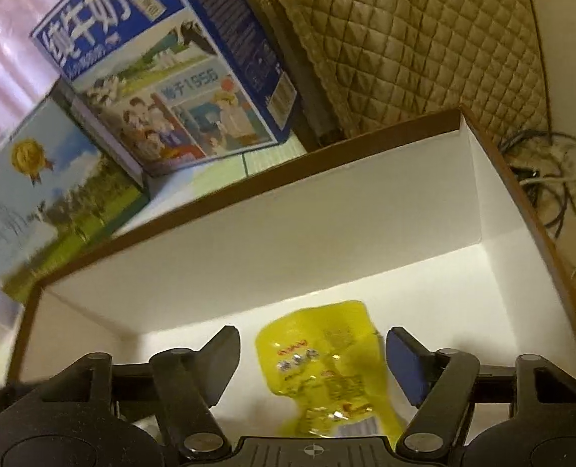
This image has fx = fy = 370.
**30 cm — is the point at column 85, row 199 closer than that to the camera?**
no

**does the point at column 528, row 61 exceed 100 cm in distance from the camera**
no

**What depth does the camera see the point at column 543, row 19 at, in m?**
around 0.455 m

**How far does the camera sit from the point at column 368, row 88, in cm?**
around 48.2 cm

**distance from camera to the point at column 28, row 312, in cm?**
around 25.7 cm

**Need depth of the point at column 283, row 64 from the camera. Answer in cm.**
around 43.0 cm

